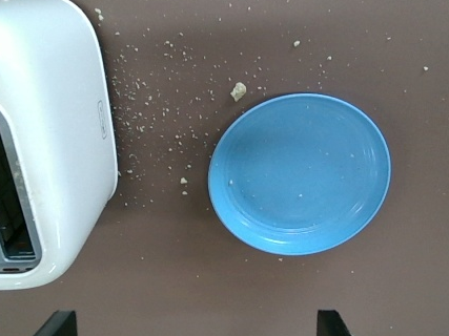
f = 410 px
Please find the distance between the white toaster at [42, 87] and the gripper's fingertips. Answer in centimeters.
roughly 19.8 cm
